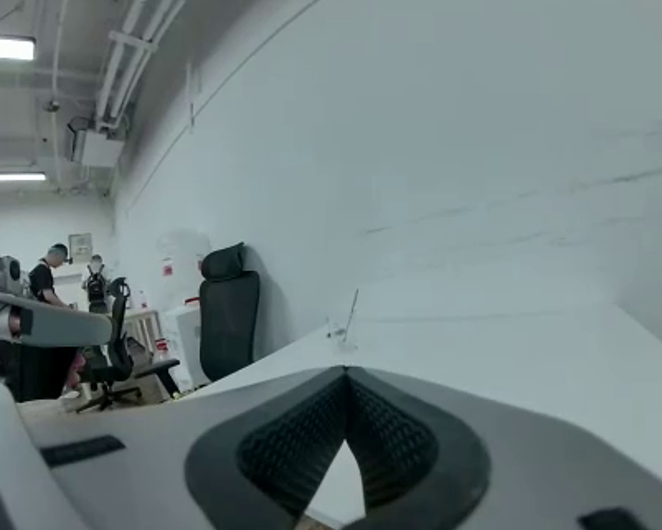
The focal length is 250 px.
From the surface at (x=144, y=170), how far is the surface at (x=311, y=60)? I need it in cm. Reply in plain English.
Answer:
Straight-line distance, the surface at (x=144, y=170) to the surface at (x=311, y=60): 262.6 cm.
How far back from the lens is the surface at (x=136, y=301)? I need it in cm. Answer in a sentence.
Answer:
The distance from the camera to the surface at (x=136, y=301) is 299.7 cm.
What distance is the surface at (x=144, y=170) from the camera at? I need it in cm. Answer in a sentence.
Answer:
The surface at (x=144, y=170) appears at a camera distance of 245.4 cm.
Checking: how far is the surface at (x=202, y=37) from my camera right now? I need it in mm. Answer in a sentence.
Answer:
From the lens, the surface at (x=202, y=37) is about 1496 mm away.
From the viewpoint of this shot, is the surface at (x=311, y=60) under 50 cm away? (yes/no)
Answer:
no
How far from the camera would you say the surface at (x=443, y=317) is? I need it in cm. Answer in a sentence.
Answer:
The z-distance from the camera to the surface at (x=443, y=317) is 70.6 cm.
